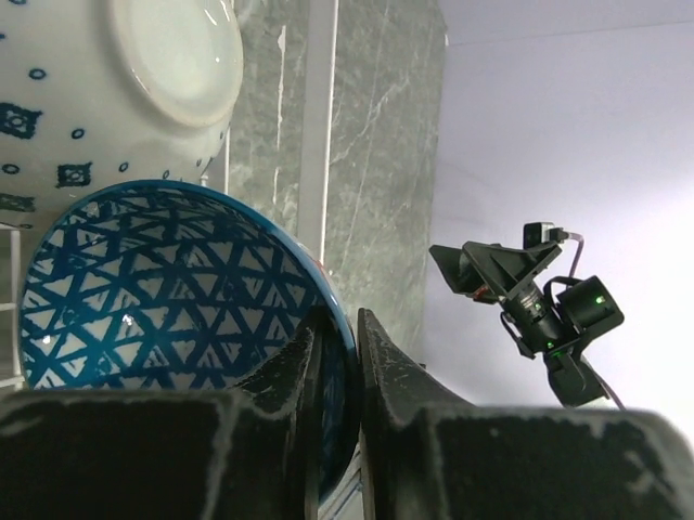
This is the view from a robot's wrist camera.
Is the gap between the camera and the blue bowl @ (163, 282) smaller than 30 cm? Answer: yes
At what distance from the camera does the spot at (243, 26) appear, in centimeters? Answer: 28.9
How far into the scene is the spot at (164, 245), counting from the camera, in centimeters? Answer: 16.1
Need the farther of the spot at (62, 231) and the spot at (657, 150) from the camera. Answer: spot at (657, 150)
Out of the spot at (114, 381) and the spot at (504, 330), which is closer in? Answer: spot at (114, 381)
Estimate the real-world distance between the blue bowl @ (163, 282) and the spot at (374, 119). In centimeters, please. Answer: 42.9
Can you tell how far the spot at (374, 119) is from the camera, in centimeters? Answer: 53.8
